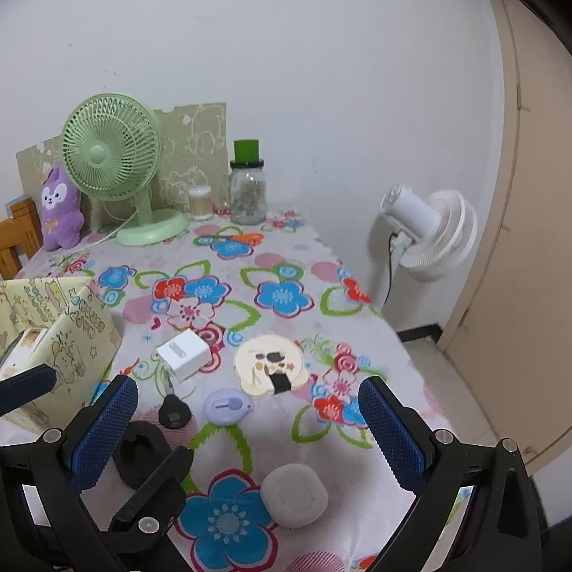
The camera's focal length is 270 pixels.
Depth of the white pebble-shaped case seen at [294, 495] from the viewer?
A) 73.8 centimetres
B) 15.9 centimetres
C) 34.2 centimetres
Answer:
B
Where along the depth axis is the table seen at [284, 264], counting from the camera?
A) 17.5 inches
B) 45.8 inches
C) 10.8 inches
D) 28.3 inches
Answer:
A
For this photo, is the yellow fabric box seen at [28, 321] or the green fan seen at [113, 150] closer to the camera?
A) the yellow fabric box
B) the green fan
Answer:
A
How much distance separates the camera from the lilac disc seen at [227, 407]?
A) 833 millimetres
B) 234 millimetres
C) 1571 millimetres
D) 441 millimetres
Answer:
B
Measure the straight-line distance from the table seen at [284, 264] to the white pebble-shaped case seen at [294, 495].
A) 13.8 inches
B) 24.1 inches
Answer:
A
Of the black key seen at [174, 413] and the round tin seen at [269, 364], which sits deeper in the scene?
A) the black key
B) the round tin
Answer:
B
